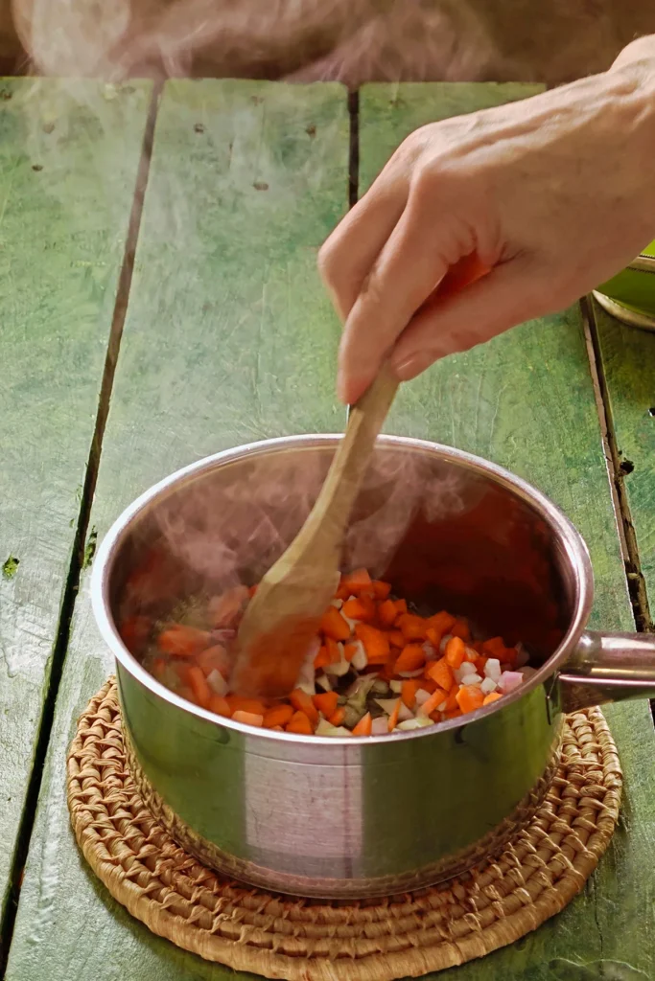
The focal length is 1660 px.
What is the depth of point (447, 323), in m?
0.564
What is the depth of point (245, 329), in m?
0.855
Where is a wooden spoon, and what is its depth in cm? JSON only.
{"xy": [317, 543], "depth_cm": 61.2}
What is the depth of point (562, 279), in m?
0.556
